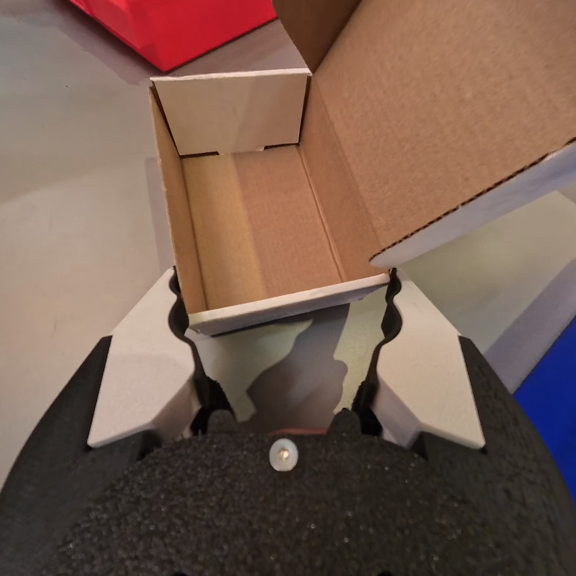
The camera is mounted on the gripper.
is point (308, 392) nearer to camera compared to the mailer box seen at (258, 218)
Yes

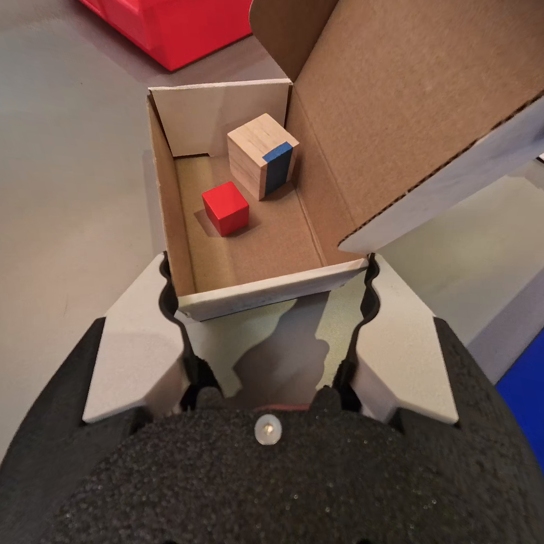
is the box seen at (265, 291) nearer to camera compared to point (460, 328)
Yes

